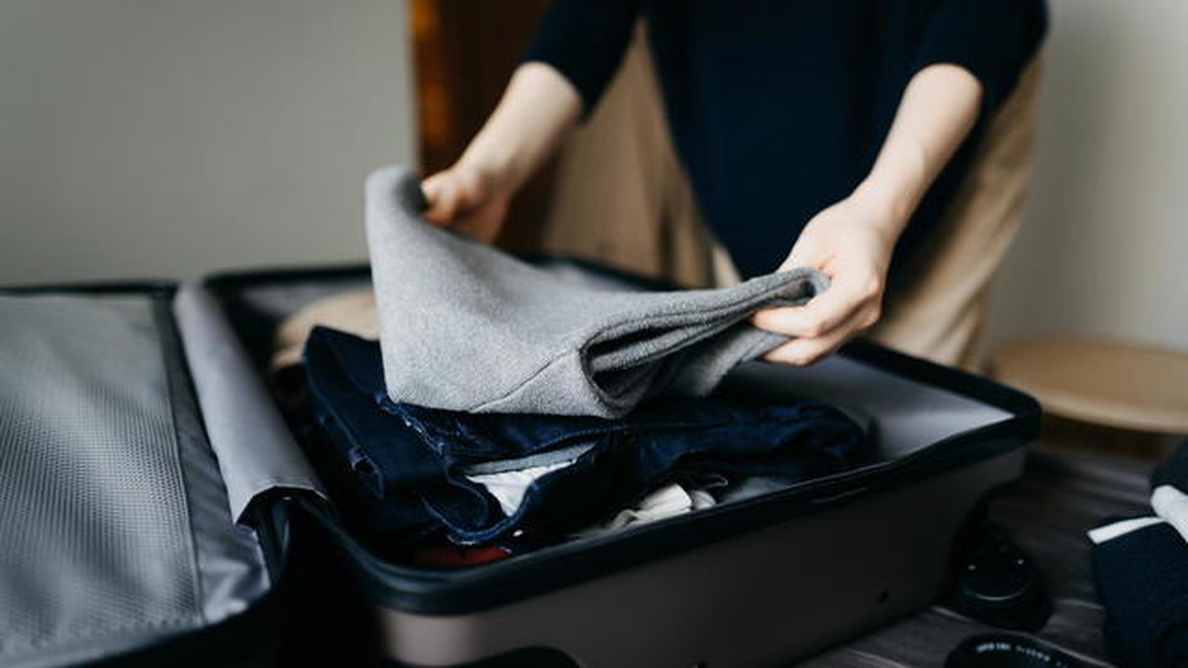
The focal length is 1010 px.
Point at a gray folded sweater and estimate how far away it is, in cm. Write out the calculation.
Pixel: (542, 323)
Edge pixels: (375, 297), (780, 342)
Apparent span = √((780 − 375)² + (342 − 297)²) = 407 px
True span ≈ 29.4 cm
Distance = focal length × true span / apparent span = 1010 × 29.4 / 407 = 73.0 cm
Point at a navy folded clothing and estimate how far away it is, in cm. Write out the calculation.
Pixel: (589, 451)
Edge pixels: (333, 446), (845, 457)
Apparent span = √((845 − 333)² + (457 − 446)²) = 512 px
True span ≈ 36.5 cm
Distance = focal length × true span / apparent span = 1010 × 36.5 / 512 = 72.0 cm
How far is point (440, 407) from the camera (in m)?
0.71
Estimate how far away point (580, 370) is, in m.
0.68
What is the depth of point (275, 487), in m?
0.67
